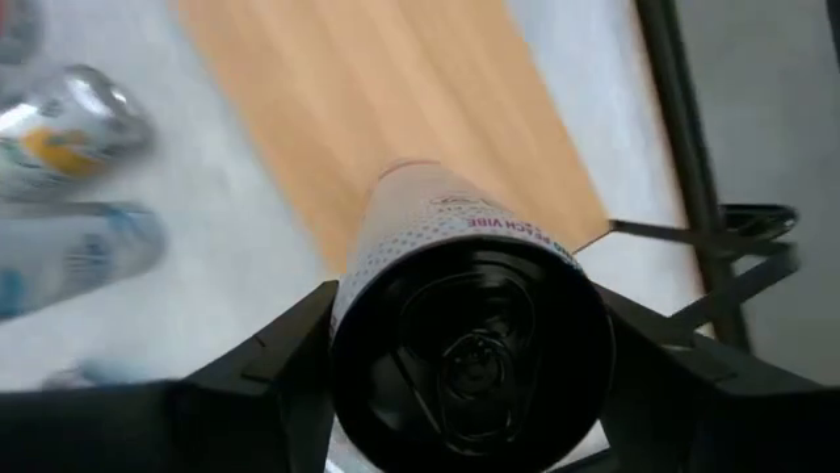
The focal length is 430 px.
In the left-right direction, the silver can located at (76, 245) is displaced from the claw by 0.19 m left.
